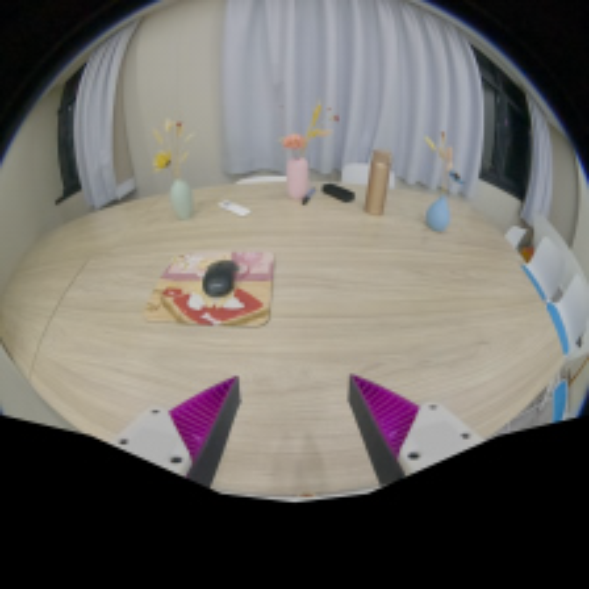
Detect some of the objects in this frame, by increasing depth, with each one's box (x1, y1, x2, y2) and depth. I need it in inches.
black computer mouse: [202, 260, 239, 297]; 16.1 in
colorful mouse pad: [145, 252, 273, 326]; 16.5 in
artificial flower: [153, 150, 171, 171]; 19.6 in
gold bottle: [365, 150, 392, 216]; 21.6 in
artificial flower: [281, 134, 308, 150]; 22.6 in
blue vase: [426, 195, 450, 231]; 23.4 in
light green vase: [171, 179, 195, 221]; 24.1 in
pink vase: [287, 158, 308, 200]; 25.6 in
white chair: [342, 163, 394, 189]; 45.7 in

